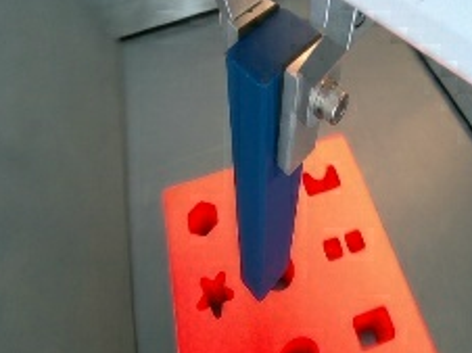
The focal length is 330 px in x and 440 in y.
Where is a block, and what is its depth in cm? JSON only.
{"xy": [341, 337], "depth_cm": 30.6}
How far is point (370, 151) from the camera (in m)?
0.463
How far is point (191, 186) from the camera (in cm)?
39.0
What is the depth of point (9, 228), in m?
0.313
